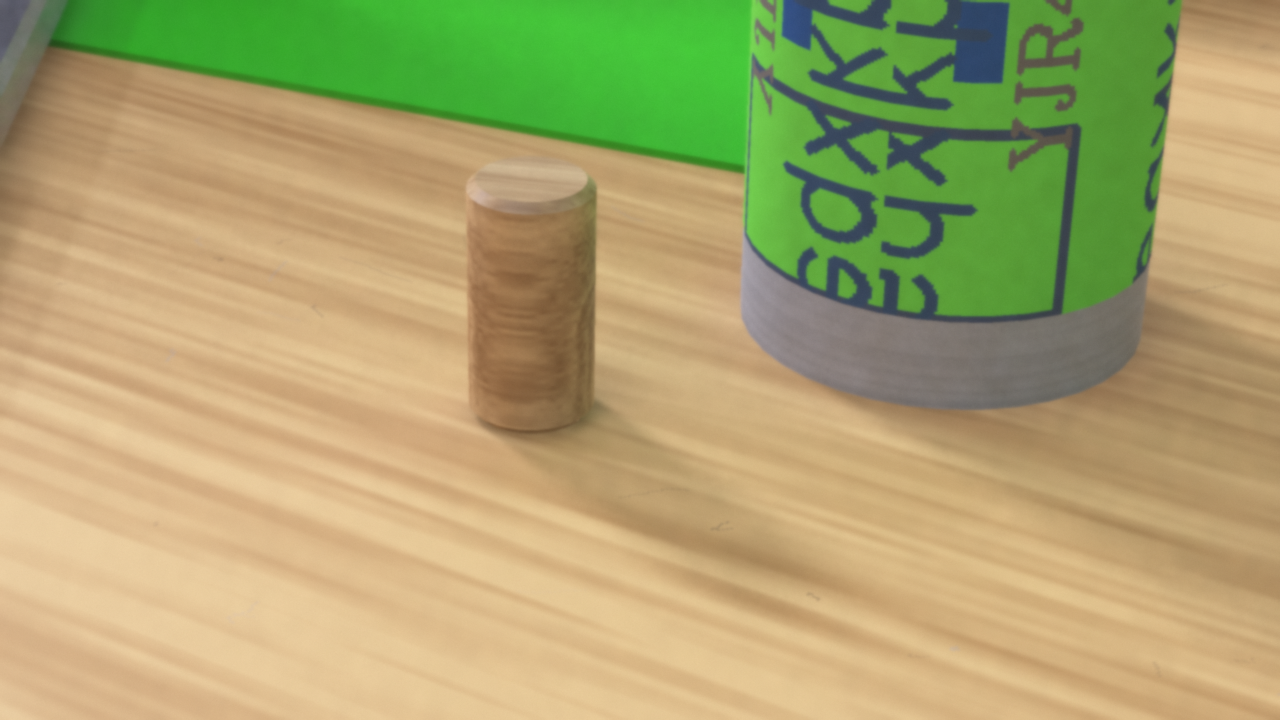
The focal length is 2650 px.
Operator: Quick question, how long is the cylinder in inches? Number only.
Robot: 1.6
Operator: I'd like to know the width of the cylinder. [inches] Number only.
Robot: 0.7
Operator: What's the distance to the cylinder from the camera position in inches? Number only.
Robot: 15.1
